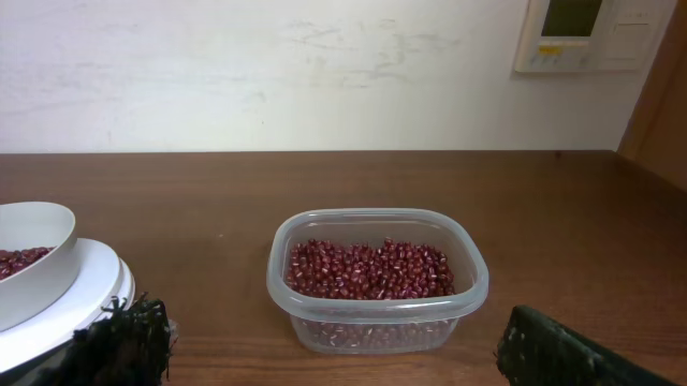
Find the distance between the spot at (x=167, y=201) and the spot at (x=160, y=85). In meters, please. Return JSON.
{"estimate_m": 0.209}

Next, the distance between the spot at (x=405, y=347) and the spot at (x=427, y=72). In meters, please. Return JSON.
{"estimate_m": 0.449}

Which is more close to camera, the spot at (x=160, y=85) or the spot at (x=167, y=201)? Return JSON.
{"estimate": "spot at (x=167, y=201)"}

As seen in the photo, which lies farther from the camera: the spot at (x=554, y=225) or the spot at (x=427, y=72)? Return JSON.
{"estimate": "spot at (x=427, y=72)"}

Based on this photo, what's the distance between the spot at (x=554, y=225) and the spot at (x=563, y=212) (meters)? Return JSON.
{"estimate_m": 0.040}

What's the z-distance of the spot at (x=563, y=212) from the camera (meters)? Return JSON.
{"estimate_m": 0.462}

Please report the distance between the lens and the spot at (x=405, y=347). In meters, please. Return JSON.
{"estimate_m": 0.266}

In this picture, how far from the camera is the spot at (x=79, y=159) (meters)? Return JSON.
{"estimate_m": 0.578}

